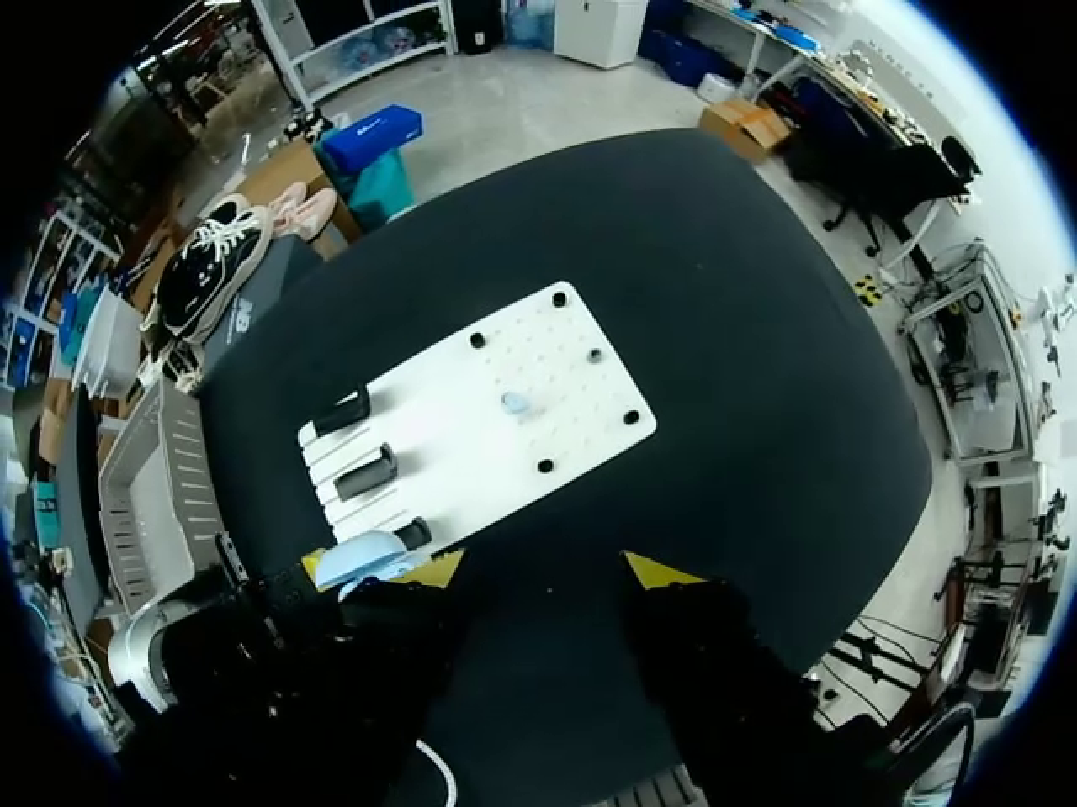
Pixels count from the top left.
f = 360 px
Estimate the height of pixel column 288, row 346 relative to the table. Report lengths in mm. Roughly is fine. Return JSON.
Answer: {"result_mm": 0}
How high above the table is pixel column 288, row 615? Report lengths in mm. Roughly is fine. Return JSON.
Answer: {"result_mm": 142}
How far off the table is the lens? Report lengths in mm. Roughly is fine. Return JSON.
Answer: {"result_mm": 293}
